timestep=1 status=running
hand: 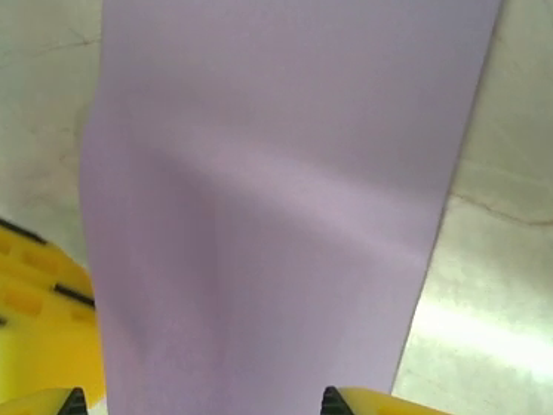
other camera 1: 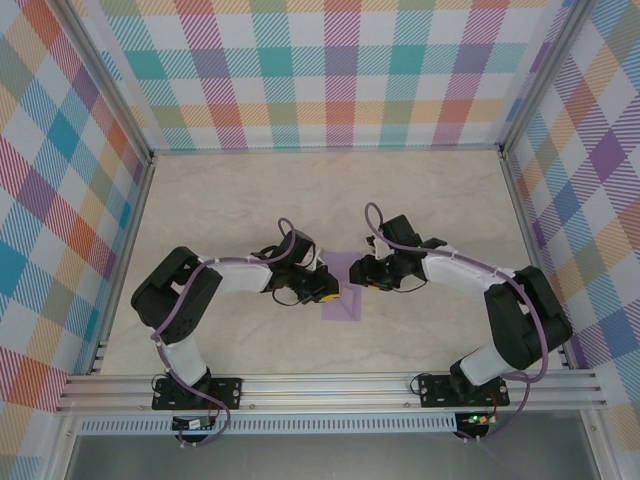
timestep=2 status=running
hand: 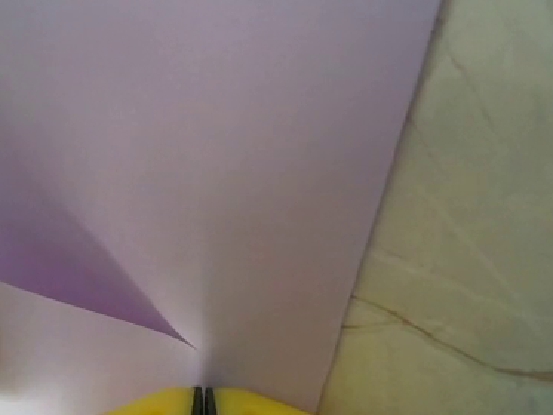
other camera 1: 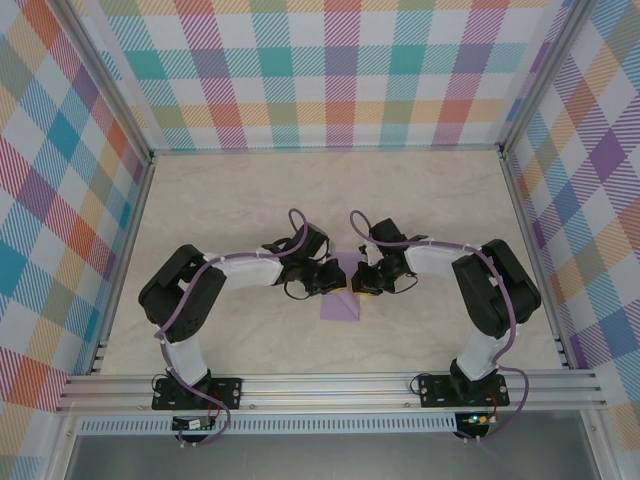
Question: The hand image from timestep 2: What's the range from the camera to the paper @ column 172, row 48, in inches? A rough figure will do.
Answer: It's roughly 3 inches from the lens.

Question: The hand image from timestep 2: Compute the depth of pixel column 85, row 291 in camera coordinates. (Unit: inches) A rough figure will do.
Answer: 4 inches, roughly.

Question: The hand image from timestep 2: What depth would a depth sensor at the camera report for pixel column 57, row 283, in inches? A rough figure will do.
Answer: 4 inches from the camera.

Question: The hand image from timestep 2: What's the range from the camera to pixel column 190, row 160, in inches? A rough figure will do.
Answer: Pixel column 190, row 160 sits about 3 inches away.

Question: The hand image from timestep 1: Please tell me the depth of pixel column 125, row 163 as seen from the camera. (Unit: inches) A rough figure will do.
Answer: 6 inches from the camera.

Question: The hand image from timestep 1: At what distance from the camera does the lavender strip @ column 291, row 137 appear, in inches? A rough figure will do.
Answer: Its depth is about 5 inches.

